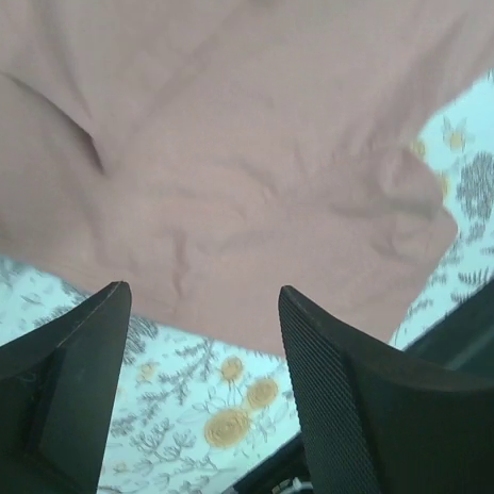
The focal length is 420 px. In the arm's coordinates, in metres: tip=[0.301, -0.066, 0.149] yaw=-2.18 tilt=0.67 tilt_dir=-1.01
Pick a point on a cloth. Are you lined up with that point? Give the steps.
Cloth: at (195, 143)
Where the gripper would land if lowered vertically: (144, 216)
Gap right in the picture ≈ 0.034 m
Gap up in the picture ≈ 0.047 m
Picture right, in the arm's axes = (cos(yaw), sin(yaw)) = (cos(-2.18), sin(-2.18)) = (-0.572, -0.820)
Picture up, in the arm's axes = (-sin(yaw), cos(yaw)) = (0.820, -0.572)
Move = gap right · picture right + gap up · picture up = 0.034 · (-0.572, -0.820) + 0.047 · (0.820, -0.572) = (0.019, -0.055) m
New position = tip + move = (0.301, -0.066) + (0.019, -0.055) = (0.320, -0.121) m
Distance to move = √(0.019² + (-0.055)²) = 0.058 m
Lined up (within 0.02 m)? 0.058 ≥ 0.02, so no
